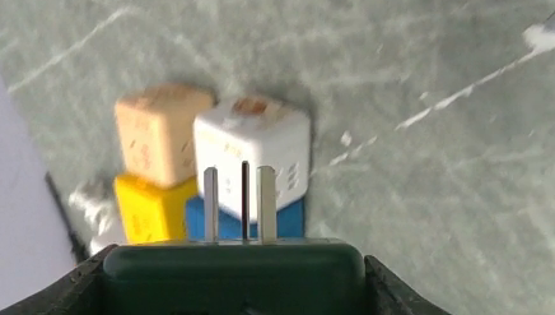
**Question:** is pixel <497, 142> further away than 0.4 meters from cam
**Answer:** Nope

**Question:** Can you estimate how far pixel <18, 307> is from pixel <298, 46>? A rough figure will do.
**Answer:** 0.28 meters

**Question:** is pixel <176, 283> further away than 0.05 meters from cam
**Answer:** Yep

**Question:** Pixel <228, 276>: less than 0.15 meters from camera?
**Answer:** Yep

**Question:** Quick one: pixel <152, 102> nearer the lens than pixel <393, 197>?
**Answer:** Nope

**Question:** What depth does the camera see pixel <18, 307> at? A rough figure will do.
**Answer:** 0.10 meters

